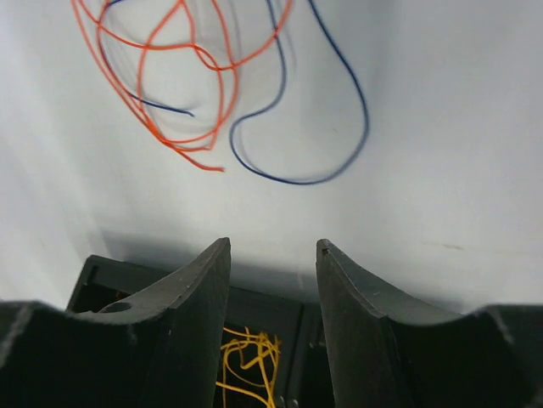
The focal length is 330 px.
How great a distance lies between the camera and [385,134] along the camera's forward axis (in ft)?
0.647

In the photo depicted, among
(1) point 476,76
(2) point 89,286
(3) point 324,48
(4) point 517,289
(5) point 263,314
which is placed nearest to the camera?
(1) point 476,76

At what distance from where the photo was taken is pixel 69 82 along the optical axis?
0.276m

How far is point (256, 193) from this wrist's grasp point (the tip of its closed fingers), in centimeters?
11.1

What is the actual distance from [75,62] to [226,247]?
231mm

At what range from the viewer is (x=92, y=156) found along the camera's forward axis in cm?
31.2

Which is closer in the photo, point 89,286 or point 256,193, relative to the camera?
point 256,193

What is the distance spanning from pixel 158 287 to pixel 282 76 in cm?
15.7

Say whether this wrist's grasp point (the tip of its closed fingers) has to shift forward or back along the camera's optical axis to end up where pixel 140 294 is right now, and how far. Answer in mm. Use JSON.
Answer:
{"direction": "back", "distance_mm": 63}

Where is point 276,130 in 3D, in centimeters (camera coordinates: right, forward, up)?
(0.1, 22.4, 5.1)

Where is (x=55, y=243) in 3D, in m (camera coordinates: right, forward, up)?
(-0.284, 0.424, -0.048)

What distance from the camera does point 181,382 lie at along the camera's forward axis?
7.5cm

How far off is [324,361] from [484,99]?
0.227 m

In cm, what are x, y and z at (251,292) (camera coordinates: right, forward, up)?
(-2.0, 27.8, -7.2)

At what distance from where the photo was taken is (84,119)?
29.1cm

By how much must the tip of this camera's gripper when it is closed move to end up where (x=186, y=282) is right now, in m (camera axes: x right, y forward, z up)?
(-0.024, -0.055, -0.005)

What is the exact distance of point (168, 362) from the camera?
0.065 m

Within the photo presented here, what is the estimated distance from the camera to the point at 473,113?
17.4 centimetres

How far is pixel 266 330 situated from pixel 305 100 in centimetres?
17.4

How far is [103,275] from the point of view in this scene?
33.8 centimetres

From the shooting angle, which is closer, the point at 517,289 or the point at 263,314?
the point at 517,289

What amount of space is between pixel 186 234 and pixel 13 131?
0.713 feet

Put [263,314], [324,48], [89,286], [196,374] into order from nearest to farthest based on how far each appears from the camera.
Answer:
[196,374], [324,48], [263,314], [89,286]

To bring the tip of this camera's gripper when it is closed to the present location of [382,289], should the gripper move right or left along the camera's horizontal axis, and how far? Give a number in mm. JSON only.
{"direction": "right", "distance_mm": 30}

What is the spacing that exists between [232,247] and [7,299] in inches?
22.14

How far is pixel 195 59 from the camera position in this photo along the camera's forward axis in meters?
0.221

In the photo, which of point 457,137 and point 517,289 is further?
point 517,289
